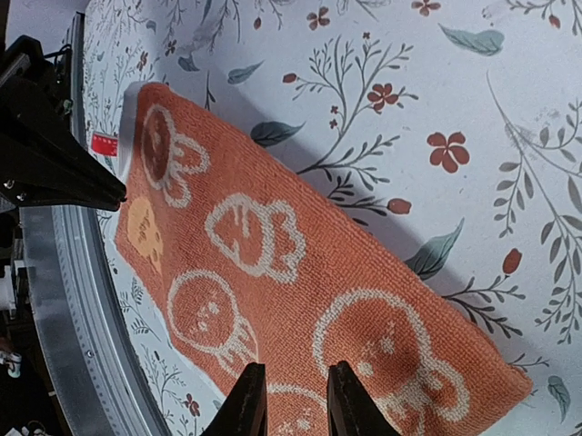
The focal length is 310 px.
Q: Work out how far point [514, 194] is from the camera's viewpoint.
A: 9.2 cm
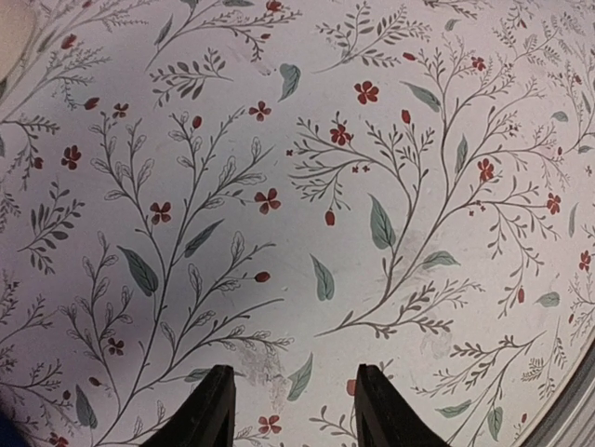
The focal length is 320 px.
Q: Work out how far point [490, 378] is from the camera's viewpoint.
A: 17.1 cm
